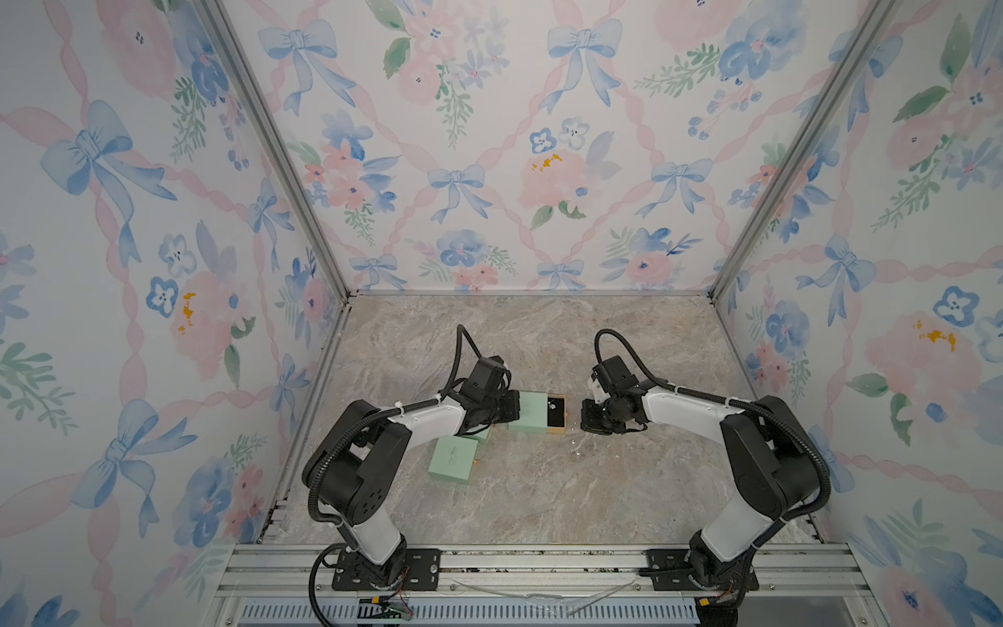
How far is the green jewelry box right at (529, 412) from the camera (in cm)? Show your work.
Opposite edges: (527, 433), (531, 392)
True span ≈ 10.5 cm
Apparent span = √((531 - 527)² + (433 - 392)²) = 41 px
Focal length ≈ 390 px
Depth = focal length · true span / apparent span = 390 · 10.5 / 41 = 99.9 cm
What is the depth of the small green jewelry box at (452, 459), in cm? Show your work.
Opposite edges: (430, 459), (474, 459)
True span ≈ 9.9 cm
Apparent span = 474 - 430 = 44 px
Depth = focal length · true span / apparent span = 390 · 9.9 / 44 = 87.8 cm
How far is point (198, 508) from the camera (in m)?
0.70
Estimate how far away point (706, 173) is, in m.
0.97
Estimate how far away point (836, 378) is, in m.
0.82
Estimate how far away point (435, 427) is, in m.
0.60
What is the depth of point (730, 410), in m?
0.54
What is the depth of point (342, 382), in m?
1.03
